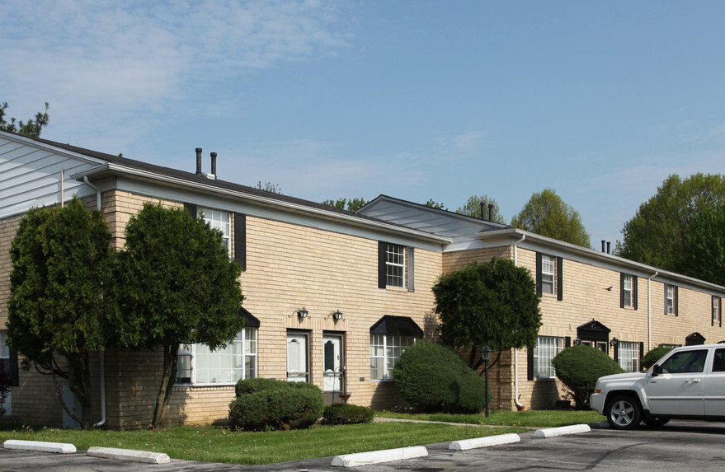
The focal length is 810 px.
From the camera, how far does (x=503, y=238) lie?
2584cm

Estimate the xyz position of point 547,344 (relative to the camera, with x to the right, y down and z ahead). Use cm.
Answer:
(633, 374, 2811)

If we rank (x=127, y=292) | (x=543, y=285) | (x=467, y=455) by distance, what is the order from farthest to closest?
(x=543, y=285), (x=127, y=292), (x=467, y=455)

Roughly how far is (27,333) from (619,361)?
24.4m

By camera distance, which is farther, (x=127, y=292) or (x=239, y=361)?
(x=239, y=361)

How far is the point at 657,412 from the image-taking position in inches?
673

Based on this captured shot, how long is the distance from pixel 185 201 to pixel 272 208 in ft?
8.80

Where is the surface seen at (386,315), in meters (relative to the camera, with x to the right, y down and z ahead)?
(0.69, 2.33, 23.70)

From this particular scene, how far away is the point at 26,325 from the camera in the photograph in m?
15.8

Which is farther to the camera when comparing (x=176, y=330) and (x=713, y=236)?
(x=713, y=236)

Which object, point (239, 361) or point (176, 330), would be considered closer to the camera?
point (176, 330)

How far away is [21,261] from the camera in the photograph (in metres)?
15.7

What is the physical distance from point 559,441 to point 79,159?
1158 cm

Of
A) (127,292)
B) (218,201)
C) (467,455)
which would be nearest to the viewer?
(467,455)

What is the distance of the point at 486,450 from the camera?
13.4 meters

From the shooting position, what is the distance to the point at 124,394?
658 inches

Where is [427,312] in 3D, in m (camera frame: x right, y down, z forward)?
(2.04, 2.42, 25.65)

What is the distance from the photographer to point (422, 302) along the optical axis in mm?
25539

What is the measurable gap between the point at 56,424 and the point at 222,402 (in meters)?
3.77

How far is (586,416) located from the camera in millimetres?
20956

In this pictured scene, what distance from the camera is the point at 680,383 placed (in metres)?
16.7

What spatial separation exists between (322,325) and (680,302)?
79.2ft

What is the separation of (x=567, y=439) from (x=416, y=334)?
940 centimetres
